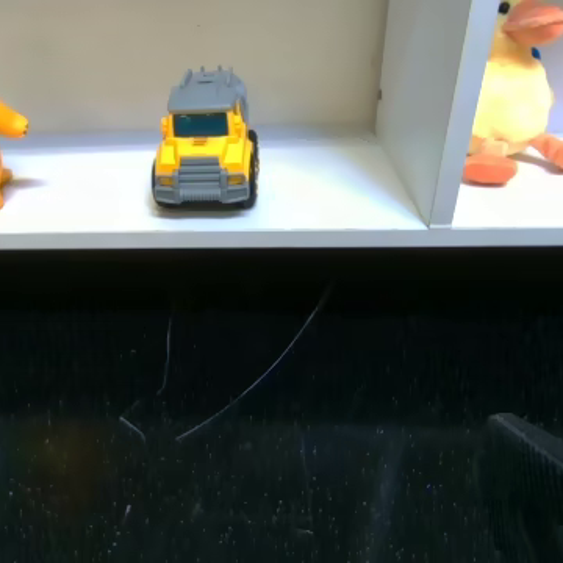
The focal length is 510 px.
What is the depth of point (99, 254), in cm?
46.6
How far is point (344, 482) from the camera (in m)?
0.257
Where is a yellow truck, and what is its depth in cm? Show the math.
Position in the image: (207, 164)
Edge pixels: (205, 71), (205, 202)
Size in the image = 202 - 71 = 131 px
Physical size ≈ 7.9 cm
Depth = focal length · physical size / size in the image = 510 · 7.9 / 131 = 30.8 cm
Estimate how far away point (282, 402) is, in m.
0.304
